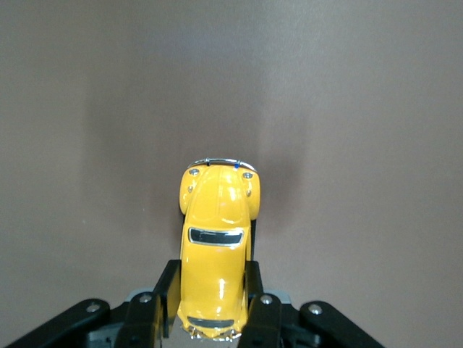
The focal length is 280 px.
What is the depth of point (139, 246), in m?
0.180
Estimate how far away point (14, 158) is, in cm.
17.6
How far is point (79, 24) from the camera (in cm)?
16.9
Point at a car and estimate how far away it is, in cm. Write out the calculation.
Pixel: (219, 199)
Edge pixels: (180, 248), (252, 250)
Apparent size = sqrt((252 - 180)^2 + (250 - 248)^2) = 72 px
Physical size ≈ 4.0 cm
Depth = focal length * physical size / apparent size = 280 * 4.0 / 72 = 15.6 cm
